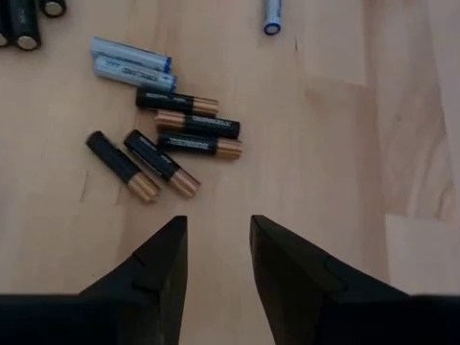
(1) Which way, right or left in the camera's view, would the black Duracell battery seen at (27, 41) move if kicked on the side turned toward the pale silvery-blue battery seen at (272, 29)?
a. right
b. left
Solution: b
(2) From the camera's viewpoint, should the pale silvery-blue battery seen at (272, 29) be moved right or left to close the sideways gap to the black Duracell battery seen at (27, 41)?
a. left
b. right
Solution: a
